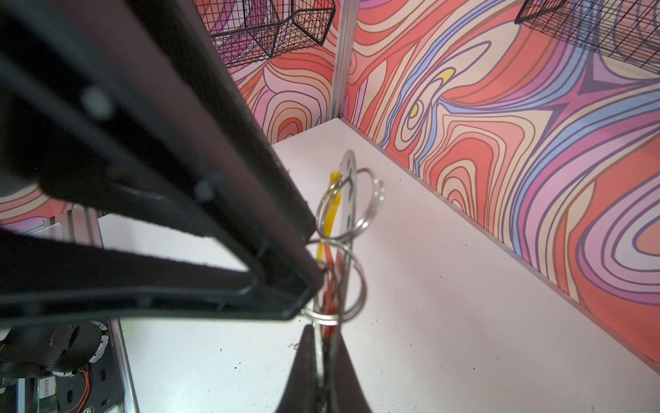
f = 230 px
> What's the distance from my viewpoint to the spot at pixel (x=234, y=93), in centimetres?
Looks like 6.0cm.
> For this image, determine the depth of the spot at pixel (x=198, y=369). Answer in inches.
14.2in, roughly.
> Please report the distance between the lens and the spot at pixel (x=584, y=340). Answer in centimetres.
Estimated at 42.7cm.
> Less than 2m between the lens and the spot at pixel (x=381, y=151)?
Yep.
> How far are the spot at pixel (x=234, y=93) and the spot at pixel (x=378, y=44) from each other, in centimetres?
Approximately 70.4cm.
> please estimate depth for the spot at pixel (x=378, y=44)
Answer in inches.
Roughly 24.5in.
